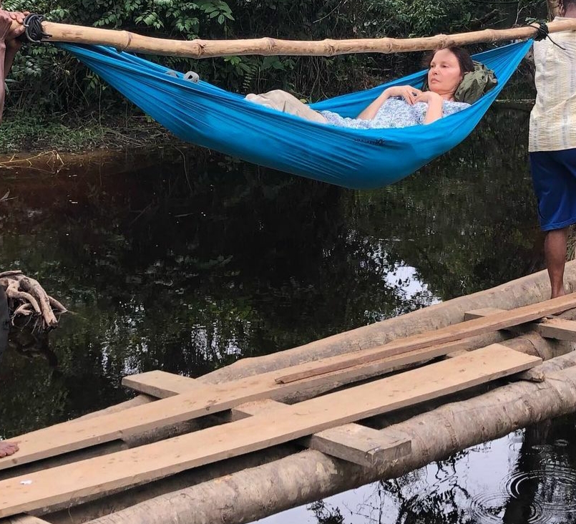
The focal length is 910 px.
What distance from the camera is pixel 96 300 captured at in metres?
4.83

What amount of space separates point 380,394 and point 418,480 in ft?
3.27

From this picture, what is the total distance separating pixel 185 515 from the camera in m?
1.83

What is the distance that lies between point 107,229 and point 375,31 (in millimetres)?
5357

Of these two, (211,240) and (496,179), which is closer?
(211,240)

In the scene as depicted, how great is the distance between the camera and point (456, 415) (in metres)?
2.34

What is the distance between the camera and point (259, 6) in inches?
342

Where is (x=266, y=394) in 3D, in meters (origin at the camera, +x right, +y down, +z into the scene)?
(-0.06, 0.36, 2.45)

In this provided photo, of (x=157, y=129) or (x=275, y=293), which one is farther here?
(x=157, y=129)

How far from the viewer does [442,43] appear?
330 centimetres

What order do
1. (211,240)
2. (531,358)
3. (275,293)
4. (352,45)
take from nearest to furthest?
(531,358), (352,45), (275,293), (211,240)

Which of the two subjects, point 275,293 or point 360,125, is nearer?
point 360,125

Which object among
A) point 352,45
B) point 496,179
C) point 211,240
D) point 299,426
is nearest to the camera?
point 299,426

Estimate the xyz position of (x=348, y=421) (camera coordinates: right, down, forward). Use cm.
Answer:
(15, 39, 223)

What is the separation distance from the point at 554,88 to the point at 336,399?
1.65m

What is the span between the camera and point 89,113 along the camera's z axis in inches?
336

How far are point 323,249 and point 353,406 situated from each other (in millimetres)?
3685

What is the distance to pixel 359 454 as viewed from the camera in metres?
2.03

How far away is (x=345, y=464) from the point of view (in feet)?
6.93

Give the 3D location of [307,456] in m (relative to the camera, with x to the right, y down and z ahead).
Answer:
(0.04, 0.44, 2.09)

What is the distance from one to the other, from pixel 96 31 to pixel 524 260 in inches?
152

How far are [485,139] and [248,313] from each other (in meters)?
5.75

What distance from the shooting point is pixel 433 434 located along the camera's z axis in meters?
2.27
